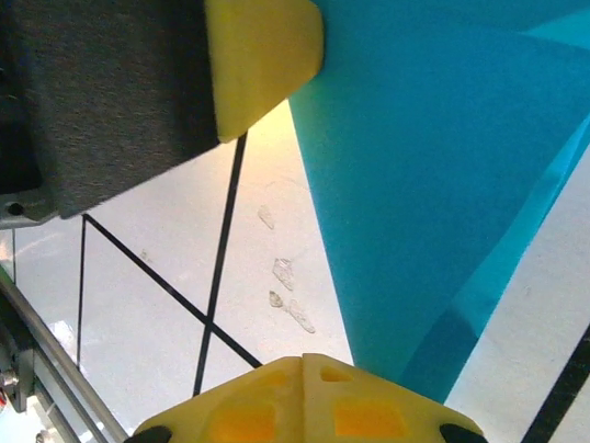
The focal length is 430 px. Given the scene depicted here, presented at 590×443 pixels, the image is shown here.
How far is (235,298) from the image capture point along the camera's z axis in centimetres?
14.5

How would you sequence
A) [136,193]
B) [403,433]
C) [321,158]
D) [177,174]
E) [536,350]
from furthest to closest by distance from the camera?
[136,193]
[177,174]
[321,158]
[536,350]
[403,433]

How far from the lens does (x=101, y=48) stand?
7.0 cm

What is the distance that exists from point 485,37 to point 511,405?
75mm

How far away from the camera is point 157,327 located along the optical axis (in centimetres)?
18.2

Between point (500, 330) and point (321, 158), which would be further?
point (321, 158)

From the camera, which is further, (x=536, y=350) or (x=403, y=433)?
(x=536, y=350)

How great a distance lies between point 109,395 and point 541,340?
214 mm

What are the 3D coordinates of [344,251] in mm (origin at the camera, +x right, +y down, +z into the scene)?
(13, 8, 111)

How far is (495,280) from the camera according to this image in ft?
0.29

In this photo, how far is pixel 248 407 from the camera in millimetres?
70

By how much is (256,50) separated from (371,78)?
2.9cm

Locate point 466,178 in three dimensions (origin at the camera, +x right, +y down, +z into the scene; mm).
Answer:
(35, -9, 89)

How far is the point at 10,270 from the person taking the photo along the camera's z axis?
1.004ft

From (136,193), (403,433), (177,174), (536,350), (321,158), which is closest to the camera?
(403,433)

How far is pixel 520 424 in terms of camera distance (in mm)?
90

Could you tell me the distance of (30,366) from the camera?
0.30m

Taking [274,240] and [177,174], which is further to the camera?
[177,174]

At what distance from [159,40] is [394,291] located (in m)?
0.07

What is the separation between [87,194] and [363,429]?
0.07m

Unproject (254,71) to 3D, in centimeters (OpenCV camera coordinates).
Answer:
(-0.8, -3.0, 8.5)

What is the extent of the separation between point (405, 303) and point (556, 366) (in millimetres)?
32

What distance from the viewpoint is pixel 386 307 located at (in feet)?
0.34
